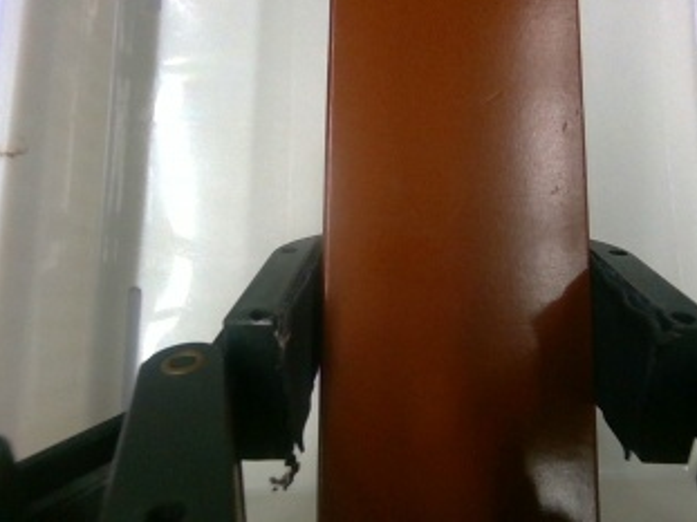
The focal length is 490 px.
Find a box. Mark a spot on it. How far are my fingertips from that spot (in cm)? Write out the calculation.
Where the fingertips would meet: pixel (436, 290), depth ≈ 11.2 cm
Box: pixel (458, 254), depth ≈ 7.6 cm
Ahead = object depth - fingertip depth = 7.6 - 11.2 = -3.6 cm
Right of the fingertips ≈ 0.1 cm
Down from the fingertips ≈ -0.8 cm
Total distance = sqrt(ahead^2 + right^2 + down^2) = sqrt((-3.6)^2 + 0.1^2 + (-0.8)^2) = 3.7 cm
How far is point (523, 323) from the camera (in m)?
0.08
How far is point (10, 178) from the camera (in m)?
0.10
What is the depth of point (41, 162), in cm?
10.8
